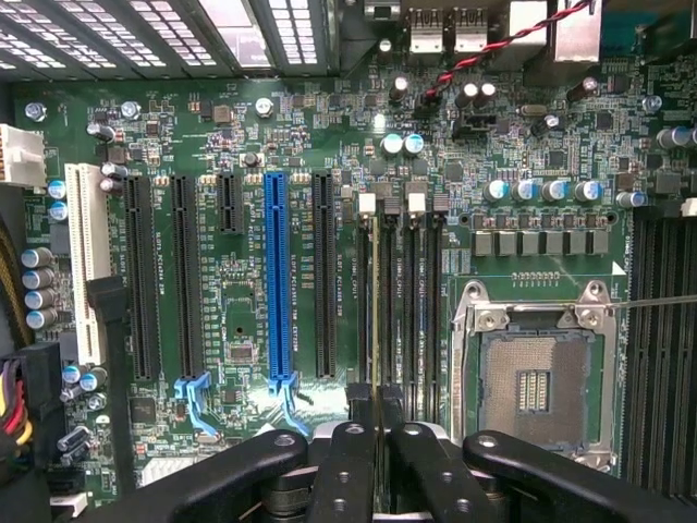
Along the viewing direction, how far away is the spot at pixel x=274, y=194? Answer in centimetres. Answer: Approx. 18.4 centimetres.
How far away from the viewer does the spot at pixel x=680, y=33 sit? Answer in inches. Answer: Approx. 6.6 inches.
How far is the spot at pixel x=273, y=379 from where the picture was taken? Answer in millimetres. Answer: Approx. 188 millimetres.
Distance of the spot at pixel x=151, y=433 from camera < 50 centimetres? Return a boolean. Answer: True
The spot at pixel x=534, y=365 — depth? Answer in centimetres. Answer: Approx. 19.6 centimetres.
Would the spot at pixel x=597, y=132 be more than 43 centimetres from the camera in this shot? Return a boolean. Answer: False
